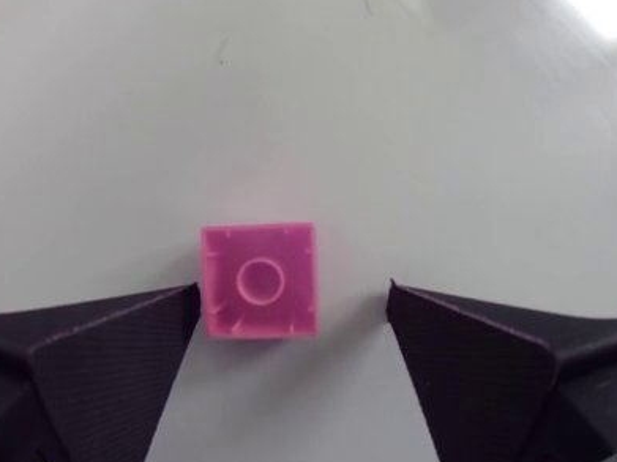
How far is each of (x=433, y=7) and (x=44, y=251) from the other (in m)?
0.19

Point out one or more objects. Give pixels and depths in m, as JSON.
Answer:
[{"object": "red brick", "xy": [261, 278], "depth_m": 0.097}]

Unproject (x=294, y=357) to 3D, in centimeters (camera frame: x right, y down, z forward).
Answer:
(-0.5, 4.4, 11.9)

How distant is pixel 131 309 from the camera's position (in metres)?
0.07

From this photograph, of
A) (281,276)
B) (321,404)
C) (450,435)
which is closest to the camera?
(450,435)

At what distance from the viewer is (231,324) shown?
3.77 inches

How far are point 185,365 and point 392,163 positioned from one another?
103 mm

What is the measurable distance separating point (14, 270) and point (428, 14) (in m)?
0.21

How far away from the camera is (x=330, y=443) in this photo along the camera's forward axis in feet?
0.39

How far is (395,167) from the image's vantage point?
0.12m

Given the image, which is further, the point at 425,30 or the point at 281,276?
the point at 425,30

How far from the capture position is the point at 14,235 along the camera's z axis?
0.12 meters

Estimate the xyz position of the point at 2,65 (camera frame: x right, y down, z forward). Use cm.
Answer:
(-16.0, -8.3, 12.0)

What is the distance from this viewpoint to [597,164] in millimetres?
120

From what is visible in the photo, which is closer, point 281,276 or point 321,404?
point 281,276

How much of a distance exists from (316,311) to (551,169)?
0.359ft

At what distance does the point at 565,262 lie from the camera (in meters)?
0.12

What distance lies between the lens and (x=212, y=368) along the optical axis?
0.389 feet
